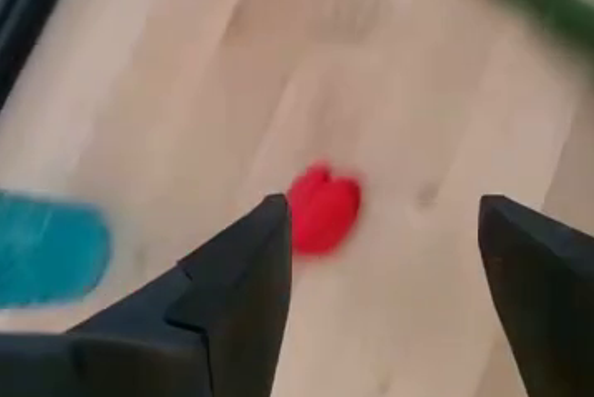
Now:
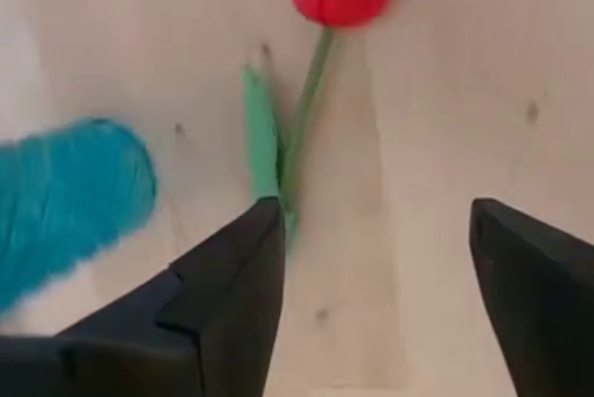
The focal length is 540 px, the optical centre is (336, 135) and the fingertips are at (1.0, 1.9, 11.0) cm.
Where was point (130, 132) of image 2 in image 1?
[107, 234]
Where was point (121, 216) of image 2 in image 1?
[63, 288]
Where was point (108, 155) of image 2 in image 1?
[81, 242]
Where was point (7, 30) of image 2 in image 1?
[76, 118]
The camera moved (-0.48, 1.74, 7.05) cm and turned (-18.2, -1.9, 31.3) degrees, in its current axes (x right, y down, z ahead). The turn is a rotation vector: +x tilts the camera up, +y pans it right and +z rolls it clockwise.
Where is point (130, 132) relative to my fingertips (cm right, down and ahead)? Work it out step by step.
In image 1: (107, 234)
Lens distortion: small
With the camera's turn undone = (107, 234) rotated by (18.2, 1.9, -31.3) degrees = (171, 164)
Disparity in x = 171 - 130 = 41 px
Pixels from centre = 171 - 336 = -165 px
Depth = (focal length * move right - pixels from centre * move ahead) / disparity = (540 * (-0.48) - (-165) * 7.05) / 41 = (-259.2 - (-1163.25)) / 41 = 904.05 / 41 = 22.0 cm
Right of the camera = (x - centre x) * depth / focal length = (130 - 336) * 22.0 / 540 = -8.4 cm
Down from the camera = (y - centre y) * depth / focal length = (132 - 135) * 22.0 / 540 = -0.1 cm
Offset = (right, down, depth) - fingertips = (-8.4, -0.1, 22.0) - (1.0, 1.9, 11.0) = (-9.4, -2.0, 11.0) cm
Would the fingertips close on that exact spot? no
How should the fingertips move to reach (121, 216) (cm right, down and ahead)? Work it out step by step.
In image 1: (63, 288)
Lens distortion: small
With the camera's turn undone = (63, 288) rotated by (18.2, 1.9, -31.3) degrees = (168, 223)
Disparity in x = 168 - 121 = 47 px
Pixels from centre = 168 - 336 = -168 px
Depth = (focal length * move right - pixels from centre * move ahead) / disparity = (540 * (-0.48) - (-168) * 7.05) / 47 = (-259.2 - (-1184.4)) / 47 = 925.2 / 47 = 19.7 cm
Right of the camera = (x - centre x) * depth / focal length = (121 - 336) * 19.7 / 540 = -7.8 cm
Down from the camera = (y - centre y) * depth / focal length = (216 - 135) * 19.7 / 540 = 3.0 cm
Offset = (right, down, depth) - fingertips = (-7.8, 3.0, 19.7) - (1.0, 1.9, 11.0) = (-8.8, 1.1, 8.7) cm
Would the fingertips close on that exact spot? no
